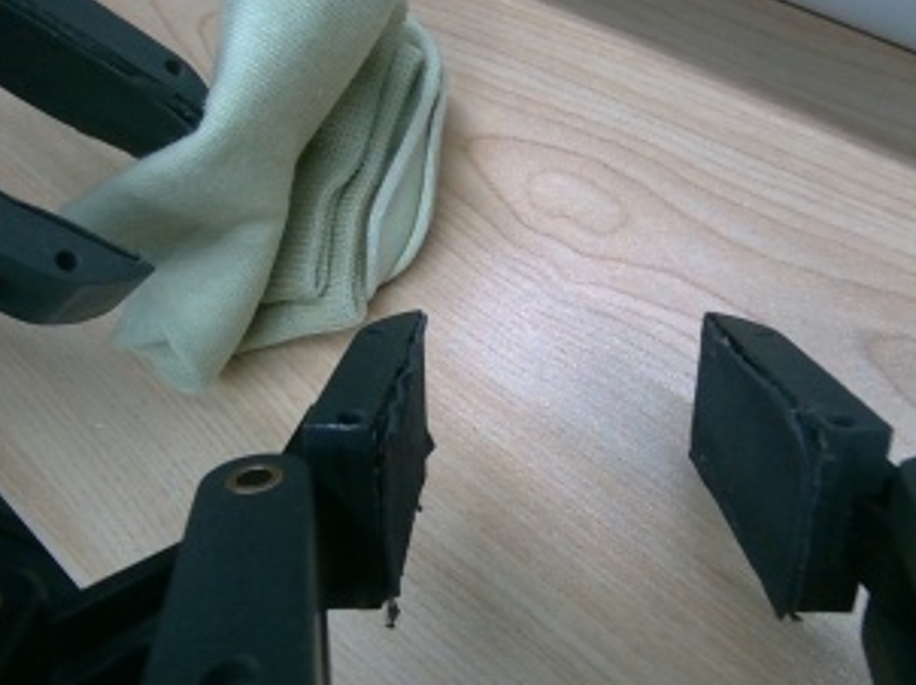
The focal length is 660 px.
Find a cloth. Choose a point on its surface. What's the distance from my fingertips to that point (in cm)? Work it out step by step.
Where the fingertips would meet: at (557, 359), depth: about 11.2 cm
Cloth: at (271, 210), depth: about 13.4 cm
Forward = object depth - fingertip depth = 13.4 - 11.2 = 2.2 cm
Right of the fingertips: about -5.6 cm
Down from the fingertips: about -2.9 cm
Total distance = sqrt(forward^2 + right^2 + down^2) = sqrt(2.2^2 + (-5.6)^2 + (-2.9)^2) = 6.7 cm
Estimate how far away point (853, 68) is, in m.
0.146
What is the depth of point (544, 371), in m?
0.137
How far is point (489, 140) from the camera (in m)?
0.159
